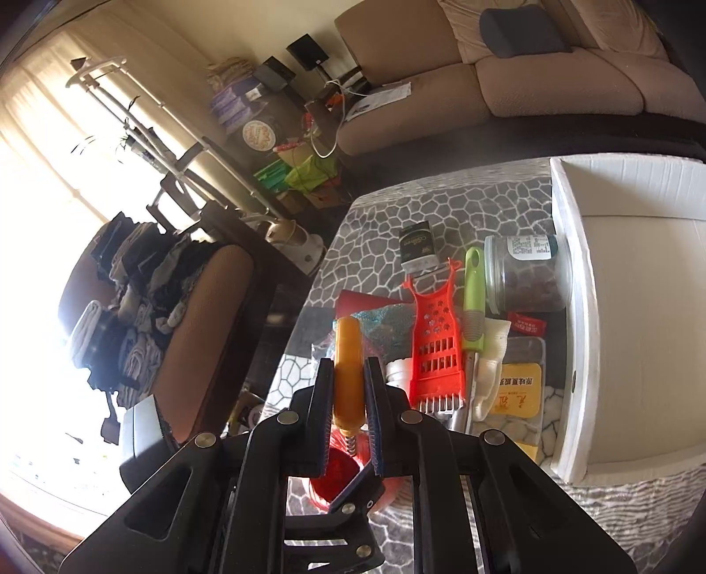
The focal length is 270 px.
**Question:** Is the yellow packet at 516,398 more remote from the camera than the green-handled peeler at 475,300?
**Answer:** nope

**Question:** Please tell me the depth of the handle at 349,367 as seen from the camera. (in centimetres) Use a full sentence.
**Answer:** Relative to the camera, the handle at 349,367 sits at a depth of 11.1 centimetres.

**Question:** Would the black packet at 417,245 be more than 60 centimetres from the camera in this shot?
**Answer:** nope

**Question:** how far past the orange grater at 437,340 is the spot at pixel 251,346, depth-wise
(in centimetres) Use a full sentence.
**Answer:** With the orange grater at 437,340 set to zero depth, the spot at pixel 251,346 sits at 64.7 centimetres.

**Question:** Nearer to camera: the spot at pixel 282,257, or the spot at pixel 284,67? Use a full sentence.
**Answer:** Of the spot at pixel 282,257 and the spot at pixel 284,67, the lower depth value goes to the spot at pixel 282,257.

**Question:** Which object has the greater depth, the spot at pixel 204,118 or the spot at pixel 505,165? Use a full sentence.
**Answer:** Of the spot at pixel 204,118 and the spot at pixel 505,165, the camera is farther from the spot at pixel 204,118.

